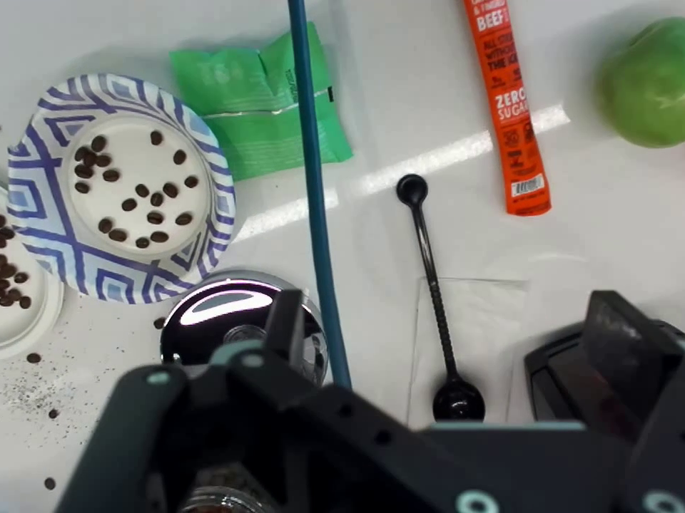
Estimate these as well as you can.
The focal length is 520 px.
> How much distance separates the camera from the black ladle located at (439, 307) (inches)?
15.4
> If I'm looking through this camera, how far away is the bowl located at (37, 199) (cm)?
34.7
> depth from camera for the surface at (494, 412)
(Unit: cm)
43.2
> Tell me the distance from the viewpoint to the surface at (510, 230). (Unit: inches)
14.9
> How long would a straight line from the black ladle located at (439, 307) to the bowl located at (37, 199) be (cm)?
28.8
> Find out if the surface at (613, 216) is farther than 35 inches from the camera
Nope.
